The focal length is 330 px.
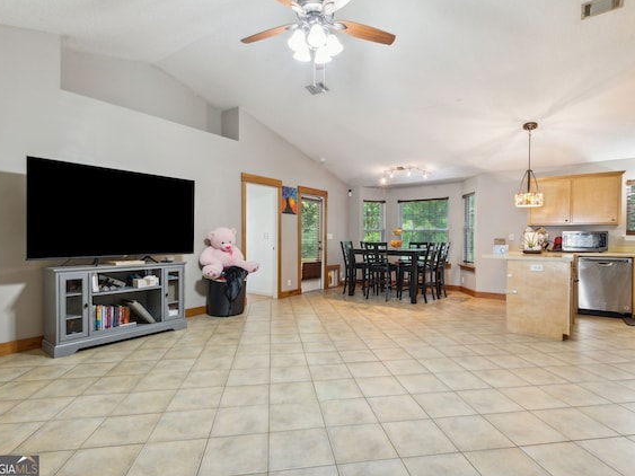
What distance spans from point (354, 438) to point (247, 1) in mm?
3692

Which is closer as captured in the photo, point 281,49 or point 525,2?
point 525,2

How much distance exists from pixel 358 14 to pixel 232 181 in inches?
112

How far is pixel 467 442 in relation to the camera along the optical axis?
5.82ft

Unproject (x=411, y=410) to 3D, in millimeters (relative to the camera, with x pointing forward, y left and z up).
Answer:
(2116, -603, -1104)

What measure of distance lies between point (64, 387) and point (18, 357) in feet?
3.42

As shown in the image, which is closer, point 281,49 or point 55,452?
point 55,452

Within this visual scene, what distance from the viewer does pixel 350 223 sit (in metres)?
7.77

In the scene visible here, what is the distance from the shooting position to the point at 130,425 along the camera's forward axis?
197 cm

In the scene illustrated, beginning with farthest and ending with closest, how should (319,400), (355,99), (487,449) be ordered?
1. (355,99)
2. (319,400)
3. (487,449)

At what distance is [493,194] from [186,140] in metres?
5.13

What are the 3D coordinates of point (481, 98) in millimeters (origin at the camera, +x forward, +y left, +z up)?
(3904, -1952, 1660)

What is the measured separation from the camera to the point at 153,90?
15.1 feet

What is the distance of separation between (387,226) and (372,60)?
4571mm

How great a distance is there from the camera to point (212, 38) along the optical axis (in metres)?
3.82

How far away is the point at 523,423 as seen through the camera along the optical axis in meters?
1.95

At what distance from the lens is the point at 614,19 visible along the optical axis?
2.68 metres

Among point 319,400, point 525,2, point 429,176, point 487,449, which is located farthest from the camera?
point 429,176

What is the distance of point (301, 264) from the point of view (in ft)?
21.0

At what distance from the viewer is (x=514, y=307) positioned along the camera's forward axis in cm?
380

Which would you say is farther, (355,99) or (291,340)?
(355,99)

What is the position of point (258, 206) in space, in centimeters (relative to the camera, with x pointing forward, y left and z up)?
(614, 107, 57)

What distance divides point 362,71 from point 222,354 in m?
3.44
